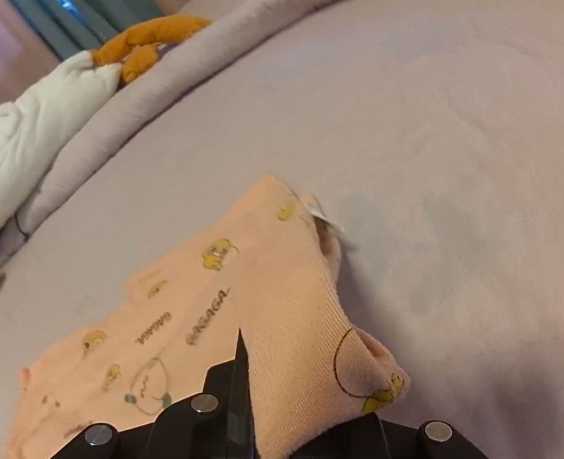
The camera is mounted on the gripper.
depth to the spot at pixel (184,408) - 74 millimetres
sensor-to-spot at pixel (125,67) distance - 676 millimetres
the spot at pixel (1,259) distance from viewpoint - 599 millimetres
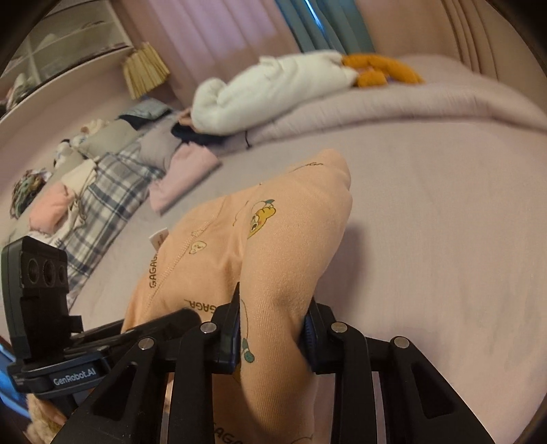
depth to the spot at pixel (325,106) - 480 millimetres
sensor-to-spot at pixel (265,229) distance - 108 millimetres
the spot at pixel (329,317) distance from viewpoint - 88 millimetres
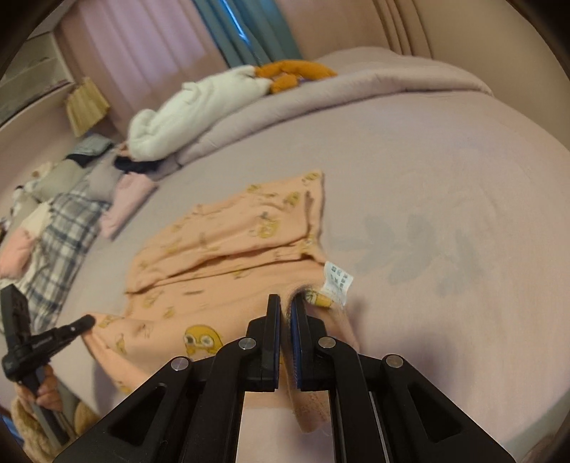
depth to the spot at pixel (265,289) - 212 millimetres
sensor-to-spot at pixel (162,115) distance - 533 millimetres
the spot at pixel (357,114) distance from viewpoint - 425 millimetres
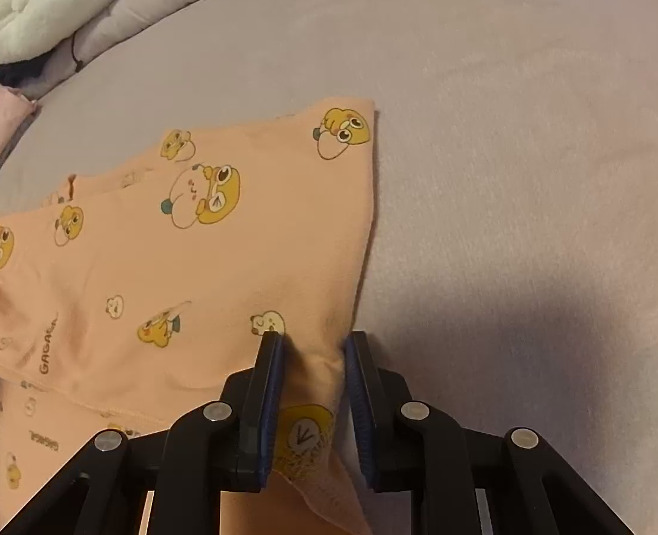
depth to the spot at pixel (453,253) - 117 millimetres
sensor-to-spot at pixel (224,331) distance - 132 millimetres
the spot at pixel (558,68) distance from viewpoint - 135 millimetres
